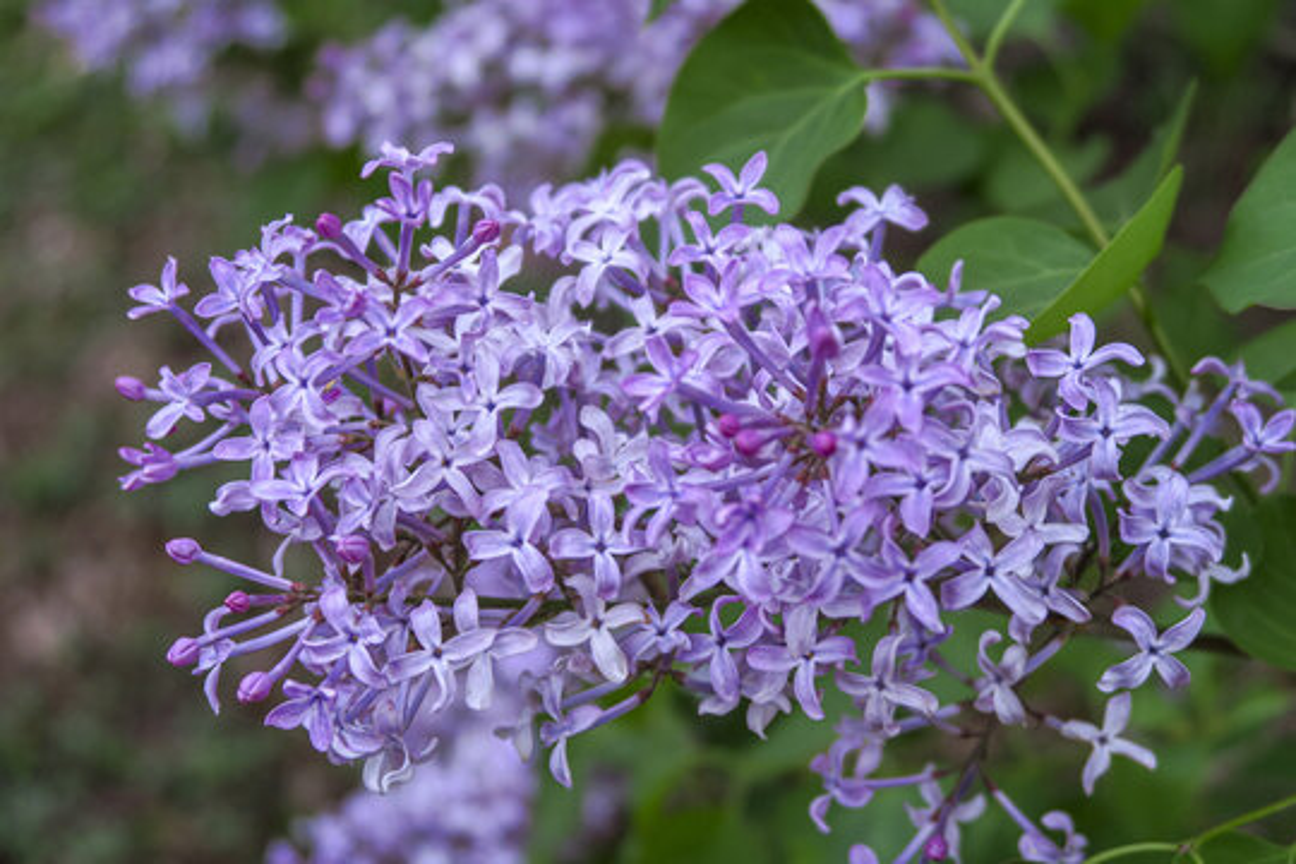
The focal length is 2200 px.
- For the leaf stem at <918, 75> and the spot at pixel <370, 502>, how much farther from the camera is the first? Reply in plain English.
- The leaf stem at <918, 75> sits 6.7 cm further back.
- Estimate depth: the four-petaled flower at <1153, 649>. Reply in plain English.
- The four-petaled flower at <1153, 649> sits about 32.9 cm away.
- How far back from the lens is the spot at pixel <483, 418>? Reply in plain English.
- About 32.6 cm from the camera.
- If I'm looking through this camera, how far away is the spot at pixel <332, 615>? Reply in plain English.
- It's roughly 32.4 cm from the lens.
